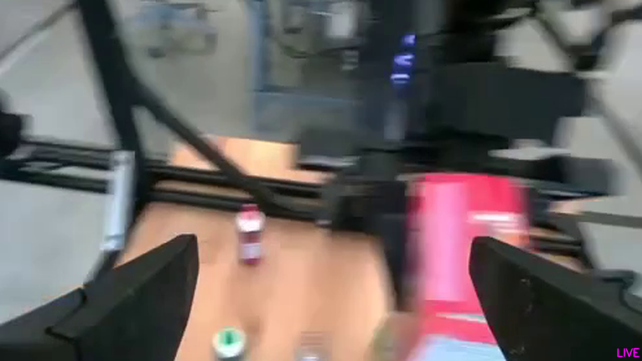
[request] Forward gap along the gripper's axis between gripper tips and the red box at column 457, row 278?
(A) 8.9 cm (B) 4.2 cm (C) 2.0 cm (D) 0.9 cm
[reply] B
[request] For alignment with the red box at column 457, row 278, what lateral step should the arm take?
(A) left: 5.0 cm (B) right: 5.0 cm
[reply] B
